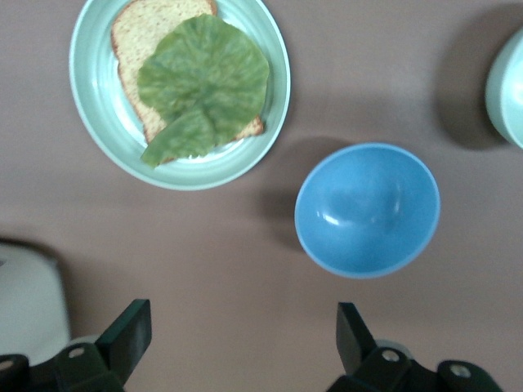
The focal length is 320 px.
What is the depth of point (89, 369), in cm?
9.5
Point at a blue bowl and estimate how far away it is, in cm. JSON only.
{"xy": [368, 211], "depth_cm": 34.5}
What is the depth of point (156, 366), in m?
0.428
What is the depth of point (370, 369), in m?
0.098
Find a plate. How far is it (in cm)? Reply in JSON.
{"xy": [108, 116], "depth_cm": 30.5}
